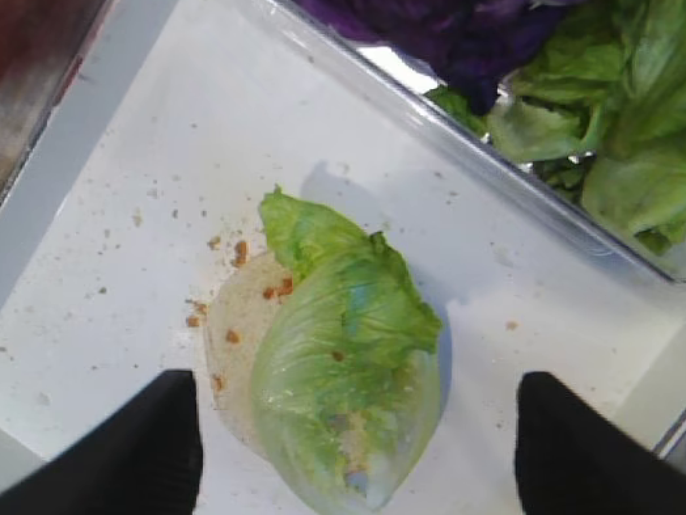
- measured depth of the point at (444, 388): 26 centimeters
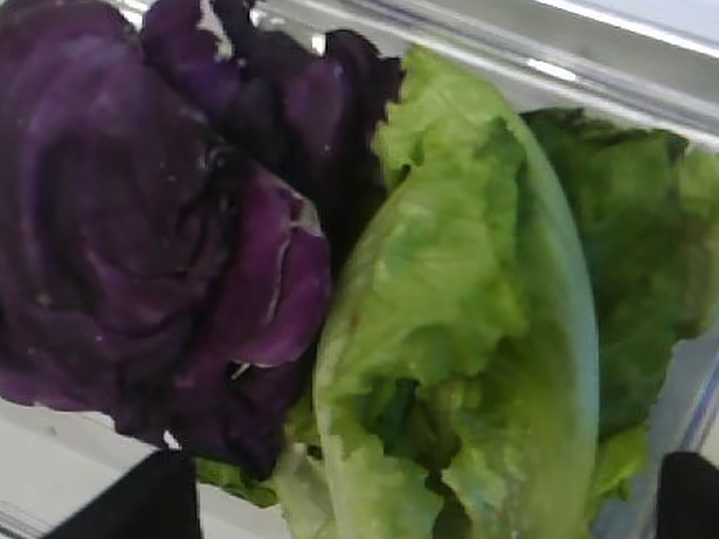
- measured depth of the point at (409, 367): 13 centimeters
